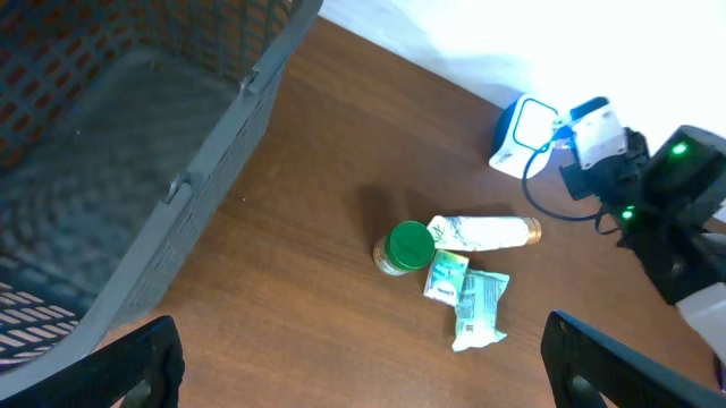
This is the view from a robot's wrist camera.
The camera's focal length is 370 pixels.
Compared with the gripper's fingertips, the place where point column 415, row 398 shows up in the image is lower.
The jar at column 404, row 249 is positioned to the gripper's right.
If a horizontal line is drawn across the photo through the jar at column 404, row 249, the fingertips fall below it.
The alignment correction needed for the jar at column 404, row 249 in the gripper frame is 5 centimetres to the right and 20 centimetres down.
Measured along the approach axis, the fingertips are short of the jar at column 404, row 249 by 35 centimetres.
